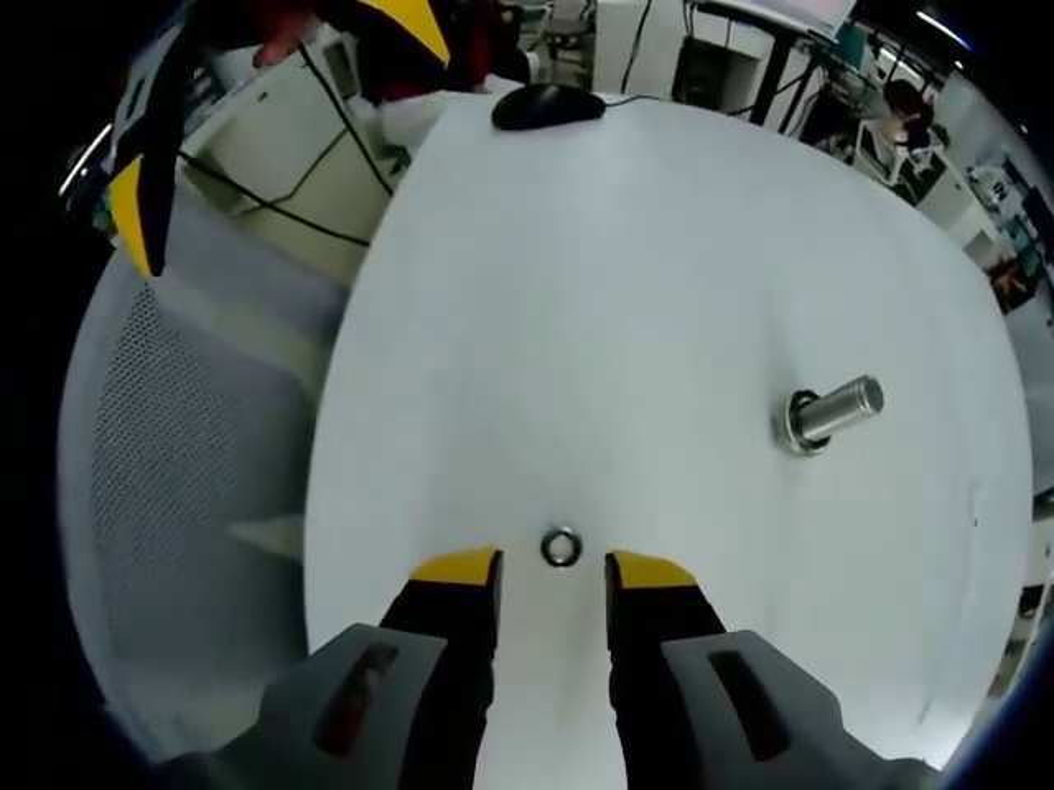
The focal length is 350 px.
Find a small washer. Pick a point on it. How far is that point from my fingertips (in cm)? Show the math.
Where the fingertips would meet: pixel (548, 562), depth: about 12.5 cm
Small washer: pixel (560, 545), depth: about 14.8 cm
Forward = object depth - fingertip depth = 14.8 - 12.5 = 2.3 cm
Right of the fingertips: about 0.6 cm
Down from the fingertips: about 0.2 cm
Distance = sqrt(forward^2 + right^2 + down^2) = sqrt(2.3^2 + 0.6^2 + 0.2^2) = 2.4 cm
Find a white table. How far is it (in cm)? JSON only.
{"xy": [659, 247], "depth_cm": 19.5}
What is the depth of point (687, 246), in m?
0.195
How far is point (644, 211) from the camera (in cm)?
20.5
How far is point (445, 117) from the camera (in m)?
0.266
